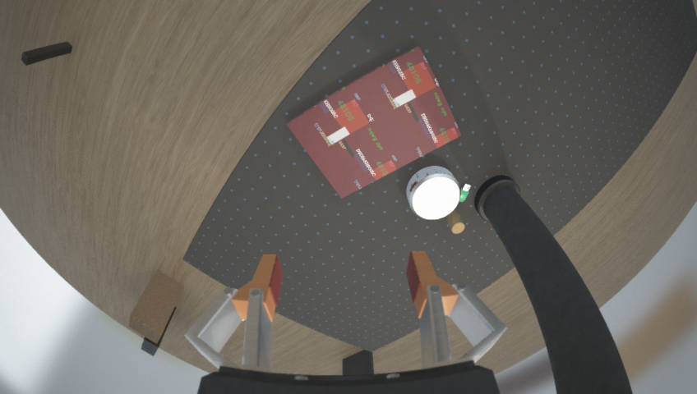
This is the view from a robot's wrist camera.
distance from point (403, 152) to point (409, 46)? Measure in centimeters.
A string stretched from point (403, 152) to point (409, 46) would measure 15.1 centimeters.
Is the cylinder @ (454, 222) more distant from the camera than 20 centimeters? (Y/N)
Y
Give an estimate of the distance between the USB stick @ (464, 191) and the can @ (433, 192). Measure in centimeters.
The can @ (433, 192) lies at a distance from the USB stick @ (464, 191) of about 7.5 centimeters.
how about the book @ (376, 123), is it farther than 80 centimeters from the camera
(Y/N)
N
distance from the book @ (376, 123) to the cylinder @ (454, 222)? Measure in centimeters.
A straight line from the book @ (376, 123) to the cylinder @ (454, 222) would be 21.0 centimeters long.
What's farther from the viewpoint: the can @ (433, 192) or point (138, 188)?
Ranking the can @ (433, 192) and point (138, 188) by depth, the farther comes out as point (138, 188).
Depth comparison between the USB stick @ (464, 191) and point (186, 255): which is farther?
In terms of distance to the camera, between the USB stick @ (464, 191) and point (186, 255) the larger belongs to point (186, 255).
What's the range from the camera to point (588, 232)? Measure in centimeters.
Point (588, 232) sits 168.3 centimeters from the camera.
